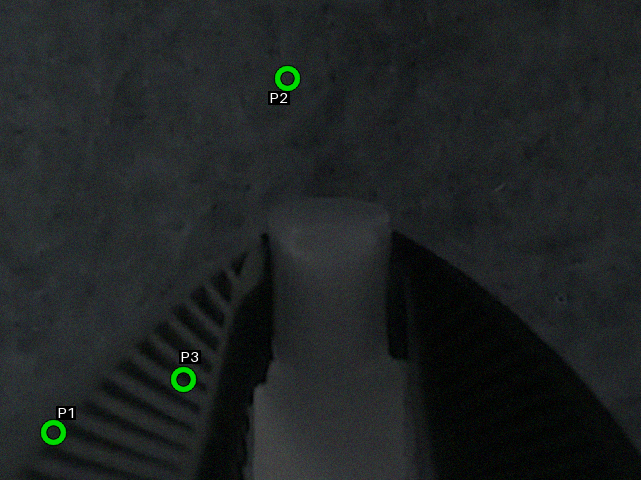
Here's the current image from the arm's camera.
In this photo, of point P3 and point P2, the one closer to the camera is point P3.
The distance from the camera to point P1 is 9.3 centimetres.
